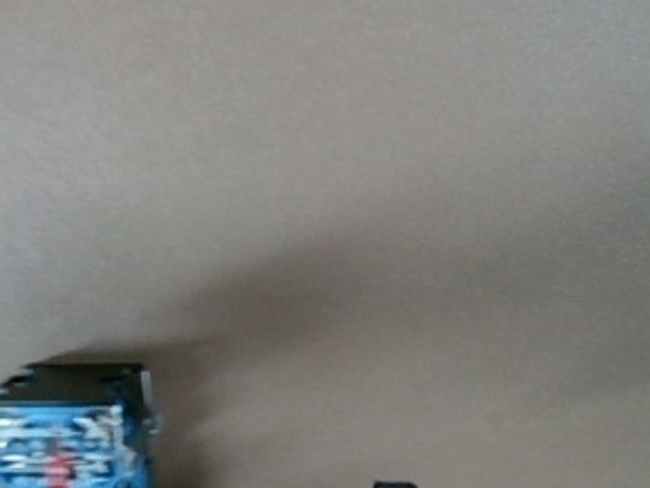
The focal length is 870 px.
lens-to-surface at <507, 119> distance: 199 mm.
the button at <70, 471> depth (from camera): 192 mm.
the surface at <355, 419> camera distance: 214 mm.
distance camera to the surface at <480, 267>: 206 mm.
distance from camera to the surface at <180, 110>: 200 mm.
